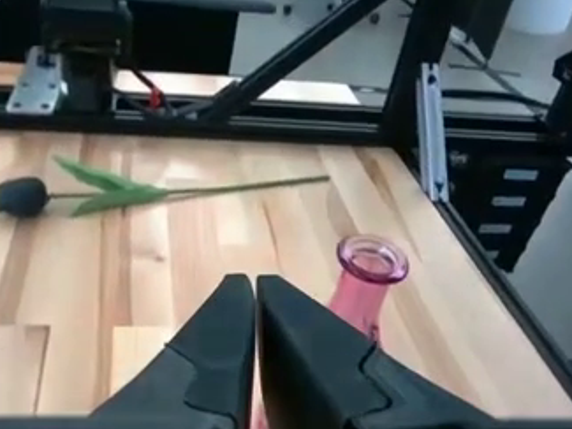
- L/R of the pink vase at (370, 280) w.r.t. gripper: Right.
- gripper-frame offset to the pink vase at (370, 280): Right 2.6 inches; down 2.7 inches; forward 5.4 inches.
